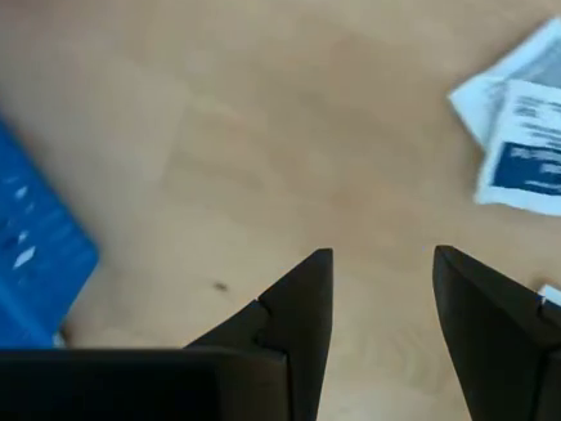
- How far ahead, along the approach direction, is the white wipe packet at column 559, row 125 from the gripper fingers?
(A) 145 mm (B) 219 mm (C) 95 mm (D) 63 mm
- D
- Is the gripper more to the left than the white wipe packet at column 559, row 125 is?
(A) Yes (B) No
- A
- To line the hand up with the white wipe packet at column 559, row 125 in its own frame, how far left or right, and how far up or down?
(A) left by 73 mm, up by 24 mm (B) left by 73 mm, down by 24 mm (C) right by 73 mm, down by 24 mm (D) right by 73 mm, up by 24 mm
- D
